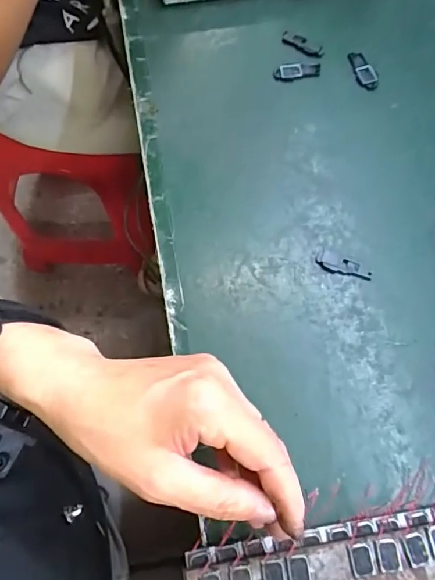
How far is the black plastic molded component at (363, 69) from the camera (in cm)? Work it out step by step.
Edge pixels: (351, 52), (374, 90)
Physical span ≈ 3.8 cm
Span in the image = sqrt((374 - 351)^2 + (90 - 52)^2) = 44 px
Focal length ≈ 460 px
Distance = focal length * physical span / span in the image = 460 * 3.8 / 44 = 39.7 cm
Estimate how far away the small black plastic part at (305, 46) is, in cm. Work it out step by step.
Edge pixels: (282, 34), (323, 55)
Physical span ≈ 4.1 cm
Span in the image = sqrt((323 - 282)^2 + (55 - 34)^2) = 46 px
Distance = focal length * physical span / span in the image = 460 * 4.1 / 46 = 41.0 cm
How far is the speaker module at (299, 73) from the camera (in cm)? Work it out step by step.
Edge pixels: (273, 74), (320, 70)
Physical span ≈ 4.1 cm
Span in the image = sqrt((320 - 273)^2 + (74 - 70)^2) = 47 px
Distance = focal length * physical span / span in the image = 460 * 4.1 / 47 = 40.1 cm
